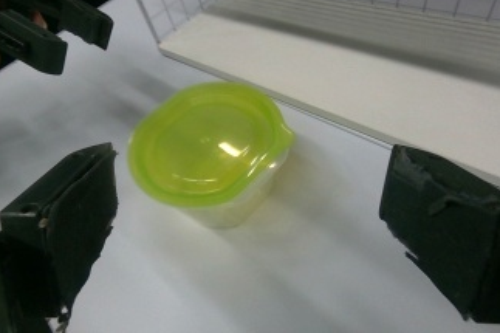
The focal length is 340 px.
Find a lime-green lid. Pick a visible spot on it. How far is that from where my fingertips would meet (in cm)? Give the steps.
Where the fingertips would meet: at (241, 166), depth ~ 11.2 cm
Lime-green lid: at (215, 135), depth ~ 22.4 cm
Ahead = object depth - fingertip depth = 22.4 - 11.2 = 11.2 cm
Right of the fingertips ~ -0.8 cm
Down from the fingertips ~ -1.4 cm
Distance = sqrt(ahead**2 + right**2 + down**2) = sqrt(11.2**2 + (-0.8)**2 + (-1.4)**2) = 11.3 cm
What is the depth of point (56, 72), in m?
0.208
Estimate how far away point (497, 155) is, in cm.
21.1
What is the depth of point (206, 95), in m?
0.248
